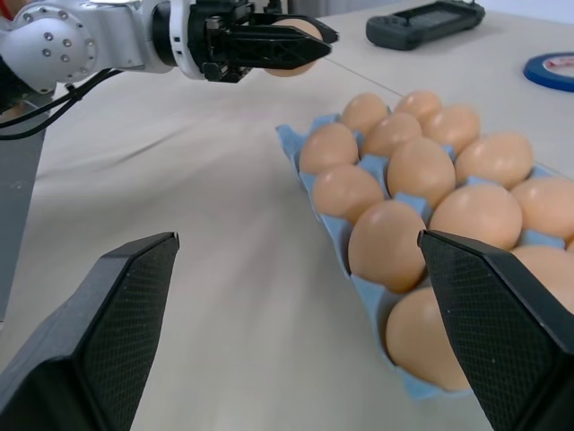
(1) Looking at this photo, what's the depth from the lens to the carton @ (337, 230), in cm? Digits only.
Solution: 19.1
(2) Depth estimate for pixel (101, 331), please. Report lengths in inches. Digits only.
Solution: 2.3
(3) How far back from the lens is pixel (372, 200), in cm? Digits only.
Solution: 20.0
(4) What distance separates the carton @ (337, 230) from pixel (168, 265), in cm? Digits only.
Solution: 11.5
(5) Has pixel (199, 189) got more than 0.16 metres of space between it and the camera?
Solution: Yep
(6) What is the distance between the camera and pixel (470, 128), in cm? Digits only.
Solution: 25.1
